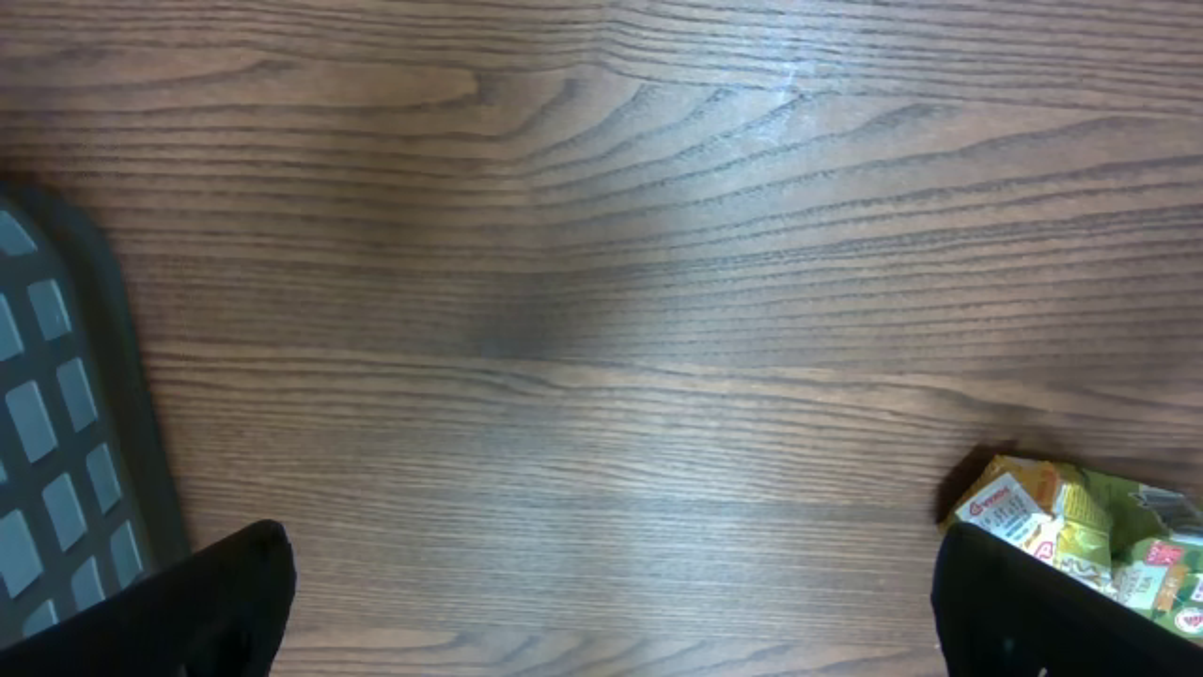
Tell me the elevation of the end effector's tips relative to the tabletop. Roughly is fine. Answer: roughly 19 cm
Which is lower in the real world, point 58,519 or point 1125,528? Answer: point 1125,528
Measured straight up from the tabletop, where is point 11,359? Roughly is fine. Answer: roughly 7 cm
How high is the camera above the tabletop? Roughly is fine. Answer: roughly 27 cm
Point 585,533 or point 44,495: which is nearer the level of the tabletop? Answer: point 585,533
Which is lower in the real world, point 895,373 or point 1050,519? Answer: point 895,373
